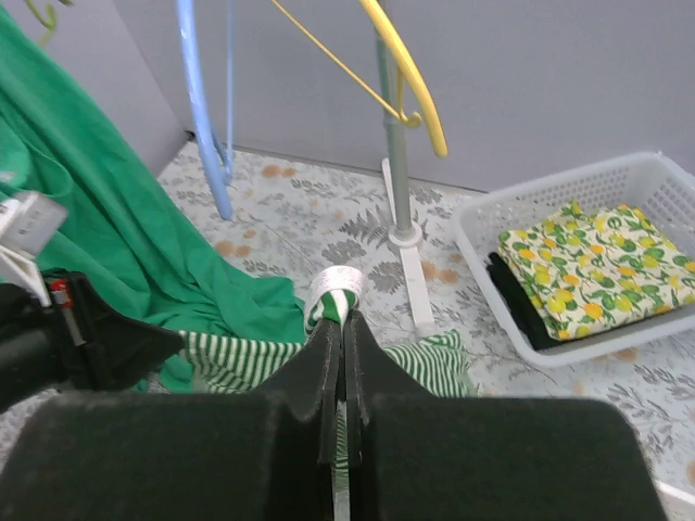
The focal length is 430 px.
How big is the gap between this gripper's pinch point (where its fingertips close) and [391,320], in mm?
425

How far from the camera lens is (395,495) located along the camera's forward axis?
3.0cm

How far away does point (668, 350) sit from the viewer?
0.53m

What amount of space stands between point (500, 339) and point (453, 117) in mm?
388

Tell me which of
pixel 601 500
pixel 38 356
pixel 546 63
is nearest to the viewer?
pixel 601 500

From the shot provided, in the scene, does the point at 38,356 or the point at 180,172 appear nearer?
the point at 38,356

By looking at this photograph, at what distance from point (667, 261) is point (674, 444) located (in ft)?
0.70

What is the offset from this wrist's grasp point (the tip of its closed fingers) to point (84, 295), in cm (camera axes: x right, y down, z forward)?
(-18.4, 0.2, 14.8)

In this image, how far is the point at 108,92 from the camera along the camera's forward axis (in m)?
0.81

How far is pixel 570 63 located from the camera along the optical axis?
0.58 m

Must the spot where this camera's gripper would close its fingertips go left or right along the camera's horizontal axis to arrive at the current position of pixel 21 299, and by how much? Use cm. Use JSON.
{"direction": "left", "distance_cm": 20.0}

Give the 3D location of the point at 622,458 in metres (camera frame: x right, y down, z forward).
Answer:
(0.020, 0.014, 0.031)

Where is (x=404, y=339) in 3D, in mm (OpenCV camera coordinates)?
(74, 96, 556)

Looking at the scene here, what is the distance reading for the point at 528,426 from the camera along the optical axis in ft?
0.11

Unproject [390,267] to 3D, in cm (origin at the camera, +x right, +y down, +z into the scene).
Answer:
(6.0, 0.3, 60.1)

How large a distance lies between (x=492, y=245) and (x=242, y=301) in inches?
13.94

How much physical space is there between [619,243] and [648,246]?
0.113 ft

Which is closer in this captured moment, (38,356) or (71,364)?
(38,356)

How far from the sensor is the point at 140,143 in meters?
0.74

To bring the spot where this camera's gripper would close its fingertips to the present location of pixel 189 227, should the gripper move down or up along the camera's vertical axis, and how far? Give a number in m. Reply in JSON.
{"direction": "up", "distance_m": 0.072}

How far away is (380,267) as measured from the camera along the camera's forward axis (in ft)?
1.98

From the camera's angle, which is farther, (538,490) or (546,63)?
(546,63)

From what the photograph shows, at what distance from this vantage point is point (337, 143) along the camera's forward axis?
720mm

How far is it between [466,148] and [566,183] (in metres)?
0.20

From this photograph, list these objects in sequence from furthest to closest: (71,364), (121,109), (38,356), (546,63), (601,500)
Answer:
1. (121,109)
2. (546,63)
3. (71,364)
4. (38,356)
5. (601,500)

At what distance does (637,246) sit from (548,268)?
0.12 metres

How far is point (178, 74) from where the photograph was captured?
2.691ft
